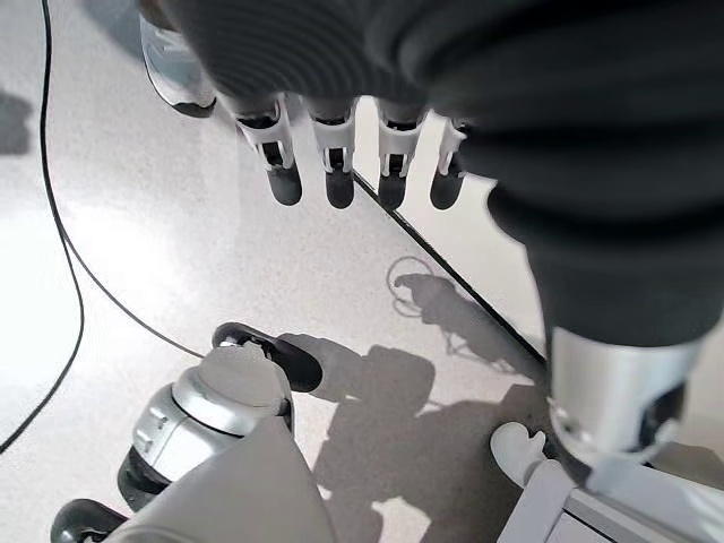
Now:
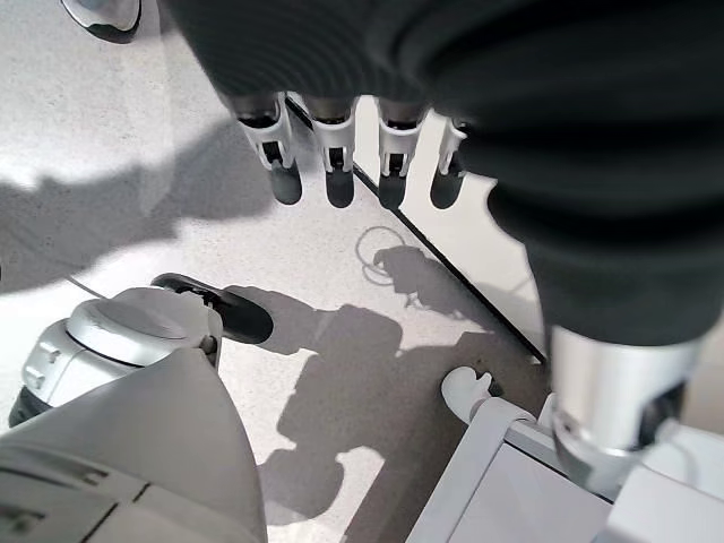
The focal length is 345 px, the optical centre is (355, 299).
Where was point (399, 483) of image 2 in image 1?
out of view
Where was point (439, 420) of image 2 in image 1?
[488, 479]
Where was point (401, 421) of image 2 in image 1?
[448, 478]
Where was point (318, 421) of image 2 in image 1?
[363, 473]
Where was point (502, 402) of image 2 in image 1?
[560, 465]
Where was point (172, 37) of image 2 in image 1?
hidden
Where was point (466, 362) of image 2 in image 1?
[516, 417]
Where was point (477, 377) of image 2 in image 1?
[530, 435]
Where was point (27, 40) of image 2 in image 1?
[122, 117]
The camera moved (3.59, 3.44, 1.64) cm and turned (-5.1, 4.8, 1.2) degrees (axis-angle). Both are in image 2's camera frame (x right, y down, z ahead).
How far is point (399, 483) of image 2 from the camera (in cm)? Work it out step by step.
Match in image 1: out of view, so can't triangulate
Depth: about 71.7 cm
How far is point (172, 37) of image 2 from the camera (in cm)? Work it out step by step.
Match in image 1: hidden, so can't triangulate
Depth: about 57.8 cm
